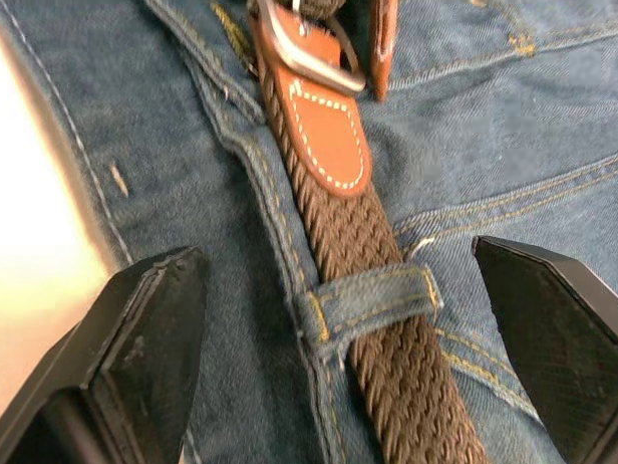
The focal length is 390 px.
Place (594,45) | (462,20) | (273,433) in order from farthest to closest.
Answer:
(594,45), (462,20), (273,433)

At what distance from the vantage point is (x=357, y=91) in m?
0.120

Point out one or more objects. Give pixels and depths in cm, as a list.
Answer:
- buckle (300, 53): 10.6 cm
- belt (361, 259): 10.3 cm

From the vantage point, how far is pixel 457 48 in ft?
0.534

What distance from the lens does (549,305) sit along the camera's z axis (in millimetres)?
72

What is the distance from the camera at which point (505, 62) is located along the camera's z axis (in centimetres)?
17.5

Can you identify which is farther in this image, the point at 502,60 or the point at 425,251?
the point at 502,60

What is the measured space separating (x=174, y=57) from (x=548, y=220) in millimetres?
153

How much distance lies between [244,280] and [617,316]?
0.078 m

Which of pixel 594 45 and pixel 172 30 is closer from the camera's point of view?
pixel 172 30

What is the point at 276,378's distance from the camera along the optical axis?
9.9 centimetres

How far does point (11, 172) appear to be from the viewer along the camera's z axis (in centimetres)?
9.3

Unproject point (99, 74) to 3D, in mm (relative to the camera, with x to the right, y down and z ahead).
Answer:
(-57, -42, 105)

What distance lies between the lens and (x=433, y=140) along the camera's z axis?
0.137m

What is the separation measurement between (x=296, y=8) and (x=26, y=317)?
4.23 inches

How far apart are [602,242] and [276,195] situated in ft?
0.520

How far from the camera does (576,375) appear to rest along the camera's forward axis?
66 mm

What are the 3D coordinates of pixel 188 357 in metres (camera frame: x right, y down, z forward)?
(-0.025, 0.026, 0.081)
